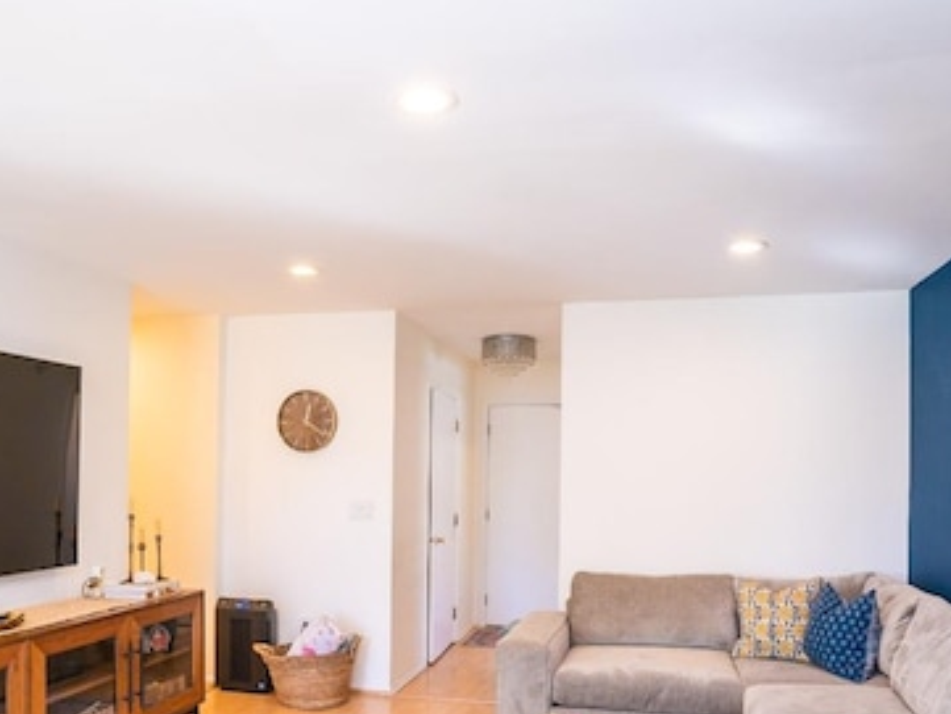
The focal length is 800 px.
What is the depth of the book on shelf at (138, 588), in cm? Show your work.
Endpoints: (99, 593), (179, 588)
True size ≈ 36.4 cm
Size in pixels = √((179 − 99)² + (593 − 588)²) = 80 px
Depth = focal length × true size / size in pixels = 800 × 36.4 / 80 = 364.0 cm
